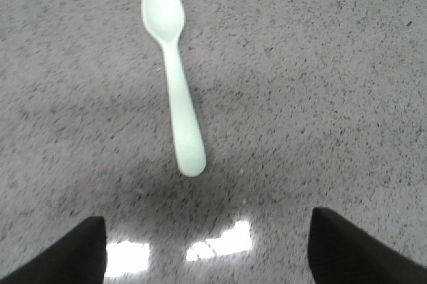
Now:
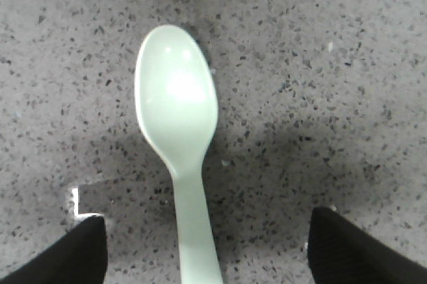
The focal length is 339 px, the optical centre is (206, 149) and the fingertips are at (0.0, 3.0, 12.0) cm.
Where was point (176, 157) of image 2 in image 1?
[164, 37]
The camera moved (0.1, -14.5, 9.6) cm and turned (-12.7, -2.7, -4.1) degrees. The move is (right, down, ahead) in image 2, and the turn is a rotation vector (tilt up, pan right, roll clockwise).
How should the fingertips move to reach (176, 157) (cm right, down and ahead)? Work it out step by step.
Match in image 1: (164, 37)
Lens distortion: small
With the camera's turn undone = (164, 37) rotated by (12.7, 2.7, 4.1) degrees = (188, -56)
Parallax in y = -56 − 157 = -213 px
Pixels from centre = -56 − 149 = -205 px
Depth = (focal length × move down − pixels from centre × move ahead) ÷ parallax = (339 × (-14.5) − (-205) × 9.6) ÷ (-213) = (-4915.5 − (-1968)) ÷ (-213) = -2947.5 ÷ (-213) = 13.8 cm
Right of the camera = (x − centre x) × depth ÷ focal length = (176 − 206) × 13.8 ÷ 339 = -1.2 cm
Down from the camera = (y − centre y) × depth ÷ focal length = (157 − 149) × 13.8 ÷ 339 = 0.3 cm
From the fingertips = (right, down, depth) − fingertips = (-1.2, 0.3, 13.8) − (0.0, 3.0, 12.0) = (-1.2, -2.7, 1.8) cm
Is that point where the fingertips would close? no
